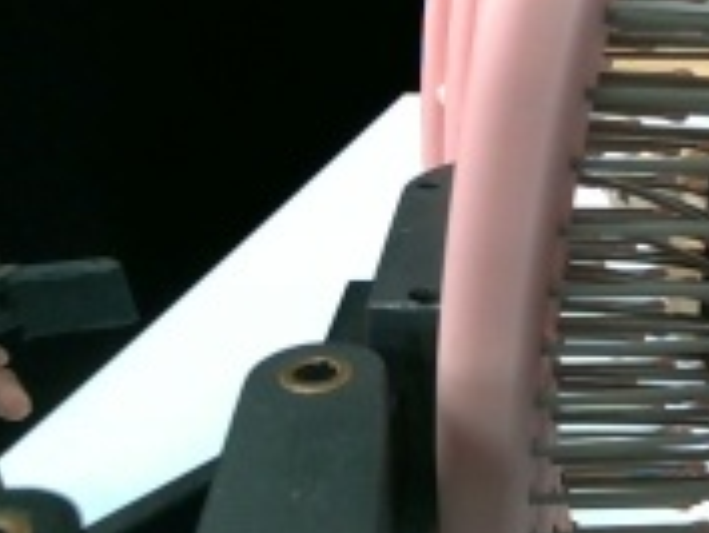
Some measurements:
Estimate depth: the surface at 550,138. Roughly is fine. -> 6 cm
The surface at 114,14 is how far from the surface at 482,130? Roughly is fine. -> 143 cm
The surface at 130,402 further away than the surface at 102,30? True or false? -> False
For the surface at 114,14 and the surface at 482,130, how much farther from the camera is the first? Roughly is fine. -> 133 cm
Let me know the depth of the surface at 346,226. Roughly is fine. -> 59 cm
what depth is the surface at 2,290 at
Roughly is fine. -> 33 cm
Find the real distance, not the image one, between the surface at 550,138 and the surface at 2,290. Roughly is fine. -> 30 cm
